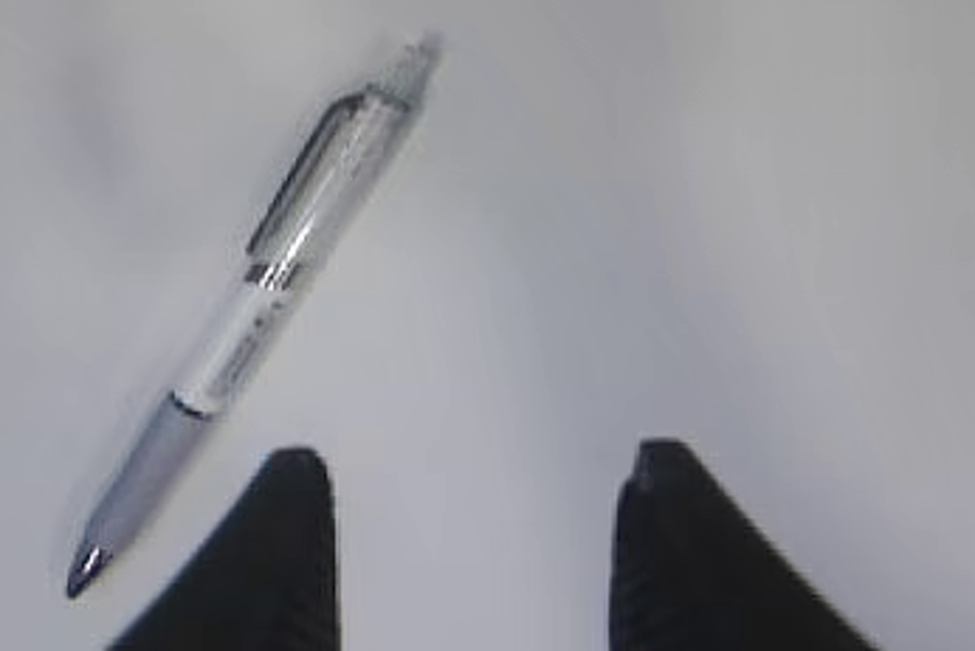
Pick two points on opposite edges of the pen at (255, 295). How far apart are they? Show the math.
Real span ≈ 14.8 cm
Endpoints: (67, 591), (417, 42)
Span in pixels = sqrt((417 - 67)^2 + (591 - 42)^2) = 651 px
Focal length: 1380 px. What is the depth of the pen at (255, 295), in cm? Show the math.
Depth = focal length * real span / span in pixels = 1380 * 14.8 / 651 = 31.4 cm
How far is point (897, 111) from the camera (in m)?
0.286
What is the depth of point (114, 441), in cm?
32.1
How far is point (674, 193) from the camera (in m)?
0.295
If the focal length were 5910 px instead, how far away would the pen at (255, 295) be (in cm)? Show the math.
Depth = focal length * real span / span in pixels = 5910 * 14.8 / 651 = 134.4 cm
